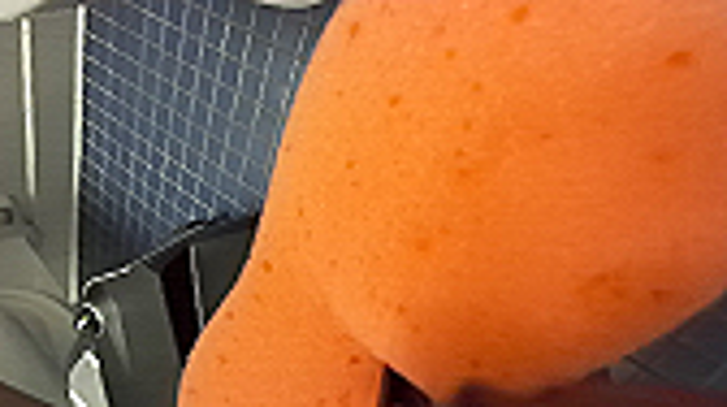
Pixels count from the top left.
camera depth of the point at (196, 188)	31.7in
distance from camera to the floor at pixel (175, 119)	30.9in
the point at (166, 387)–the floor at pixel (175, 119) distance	20.7in
